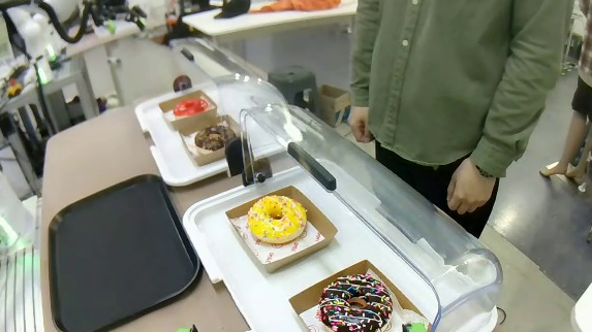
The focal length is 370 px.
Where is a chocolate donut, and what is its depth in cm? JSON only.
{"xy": [355, 306], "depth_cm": 45.2}
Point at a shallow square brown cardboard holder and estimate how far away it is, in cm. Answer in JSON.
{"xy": [318, 219], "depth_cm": 59.5}
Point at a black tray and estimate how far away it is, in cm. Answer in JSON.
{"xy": [123, 257], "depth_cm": 56.8}
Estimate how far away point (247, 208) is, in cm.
61.9
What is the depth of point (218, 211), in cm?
63.1
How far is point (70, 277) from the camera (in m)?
0.533
